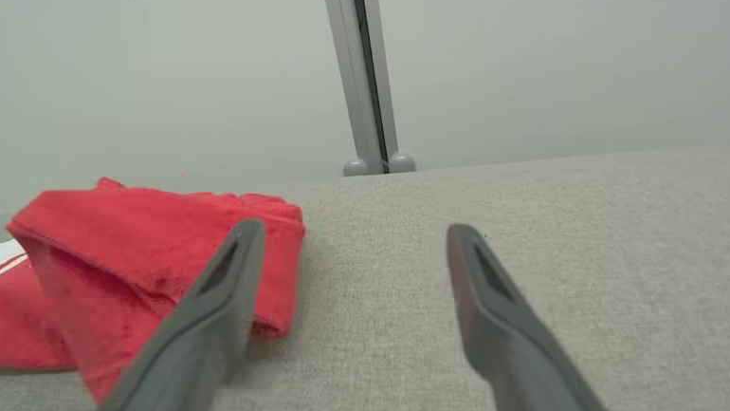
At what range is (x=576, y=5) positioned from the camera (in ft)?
1.859

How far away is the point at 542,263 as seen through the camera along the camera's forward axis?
0.266m

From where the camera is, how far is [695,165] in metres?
0.342

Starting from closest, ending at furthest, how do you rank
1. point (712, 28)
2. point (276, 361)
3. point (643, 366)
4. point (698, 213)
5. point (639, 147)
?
point (643, 366), point (276, 361), point (698, 213), point (712, 28), point (639, 147)

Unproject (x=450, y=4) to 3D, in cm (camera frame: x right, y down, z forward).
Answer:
(10.7, -25.3, 58.7)

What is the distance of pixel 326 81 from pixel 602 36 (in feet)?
1.182

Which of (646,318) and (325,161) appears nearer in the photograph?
(646,318)

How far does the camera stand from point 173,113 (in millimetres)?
713

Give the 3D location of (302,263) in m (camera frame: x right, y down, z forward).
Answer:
(-0.041, 0.037, 0.300)

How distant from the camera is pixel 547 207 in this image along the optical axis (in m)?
0.318

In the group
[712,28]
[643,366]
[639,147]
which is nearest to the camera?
[643,366]

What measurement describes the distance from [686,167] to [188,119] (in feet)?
2.101

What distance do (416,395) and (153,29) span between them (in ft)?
2.100

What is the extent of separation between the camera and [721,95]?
0.591 metres

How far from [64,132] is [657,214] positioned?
0.836 m

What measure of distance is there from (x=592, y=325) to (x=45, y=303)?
0.921 feet

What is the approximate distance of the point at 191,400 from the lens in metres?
0.069

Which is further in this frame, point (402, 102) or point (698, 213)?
point (402, 102)

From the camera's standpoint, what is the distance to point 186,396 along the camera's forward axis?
6.8 cm

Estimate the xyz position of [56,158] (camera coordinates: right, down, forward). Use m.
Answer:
(-0.534, -0.081, 0.791)

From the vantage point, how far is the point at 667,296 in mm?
230

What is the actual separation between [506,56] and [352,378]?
0.517 meters
